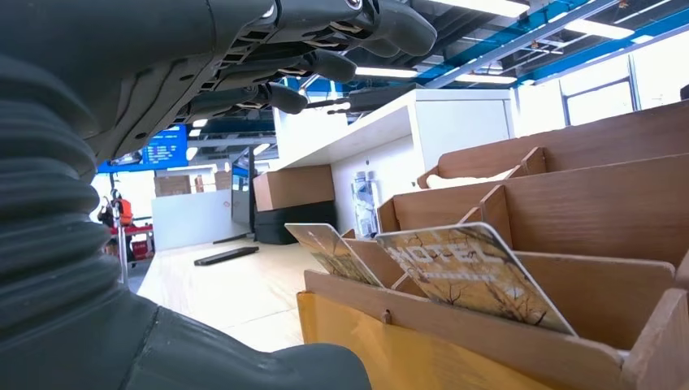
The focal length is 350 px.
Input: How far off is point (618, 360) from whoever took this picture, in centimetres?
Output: 8
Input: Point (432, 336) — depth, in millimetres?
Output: 134
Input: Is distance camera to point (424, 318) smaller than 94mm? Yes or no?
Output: No
